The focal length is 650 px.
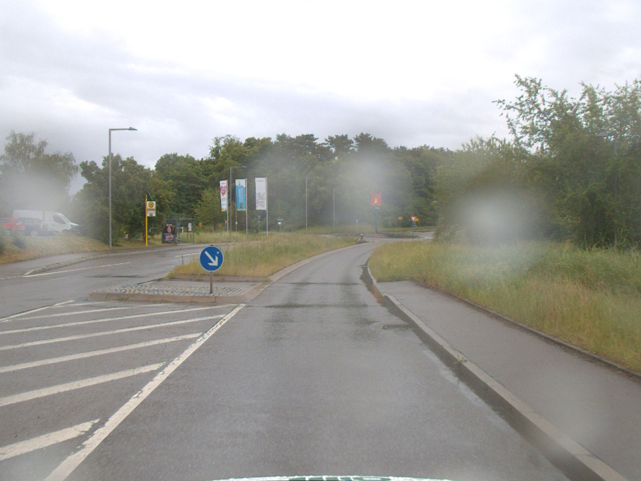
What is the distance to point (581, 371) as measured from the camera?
22.5 feet

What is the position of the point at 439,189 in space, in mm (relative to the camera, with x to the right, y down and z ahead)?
(7424, -3018, 40649)

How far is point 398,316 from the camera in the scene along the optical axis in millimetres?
12746

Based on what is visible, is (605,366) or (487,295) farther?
(487,295)

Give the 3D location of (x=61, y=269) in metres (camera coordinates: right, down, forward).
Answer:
(-10.64, 1.13, 26.29)

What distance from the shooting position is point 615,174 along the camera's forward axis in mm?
24896

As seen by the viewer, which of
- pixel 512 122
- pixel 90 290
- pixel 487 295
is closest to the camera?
pixel 487 295

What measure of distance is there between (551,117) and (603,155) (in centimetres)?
262

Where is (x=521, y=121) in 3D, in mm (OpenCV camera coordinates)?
(8406, -4730, 27234)

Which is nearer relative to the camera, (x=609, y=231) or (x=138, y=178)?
(x=609, y=231)

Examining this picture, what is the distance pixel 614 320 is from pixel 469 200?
30918mm

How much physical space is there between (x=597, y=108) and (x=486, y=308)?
17703 mm

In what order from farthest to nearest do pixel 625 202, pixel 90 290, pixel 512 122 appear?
pixel 512 122, pixel 625 202, pixel 90 290

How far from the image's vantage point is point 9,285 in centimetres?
1806

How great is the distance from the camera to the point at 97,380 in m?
6.61

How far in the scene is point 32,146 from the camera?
7683 cm

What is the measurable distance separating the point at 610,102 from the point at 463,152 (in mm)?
18718

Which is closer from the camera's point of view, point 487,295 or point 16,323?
point 16,323

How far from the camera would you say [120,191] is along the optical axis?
47.2m

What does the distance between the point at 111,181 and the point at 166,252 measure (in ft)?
105

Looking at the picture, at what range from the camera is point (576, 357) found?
24.8ft

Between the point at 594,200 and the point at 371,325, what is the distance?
17.1 m

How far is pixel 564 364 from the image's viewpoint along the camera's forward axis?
7.23m
